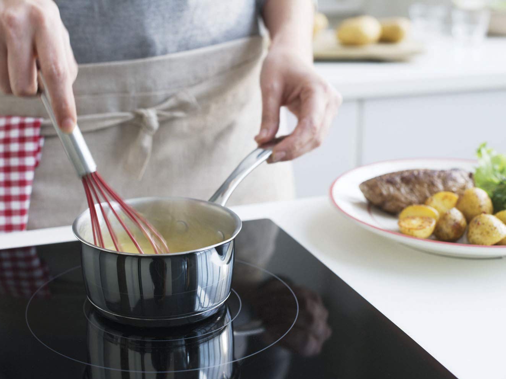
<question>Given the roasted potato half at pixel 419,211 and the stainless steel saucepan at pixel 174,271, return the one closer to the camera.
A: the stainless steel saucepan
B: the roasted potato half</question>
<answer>A</answer>
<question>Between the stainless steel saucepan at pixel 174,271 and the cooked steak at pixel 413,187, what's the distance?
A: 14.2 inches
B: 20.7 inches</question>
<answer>A</answer>
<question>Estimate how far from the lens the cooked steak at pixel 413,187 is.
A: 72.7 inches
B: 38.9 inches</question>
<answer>B</answer>
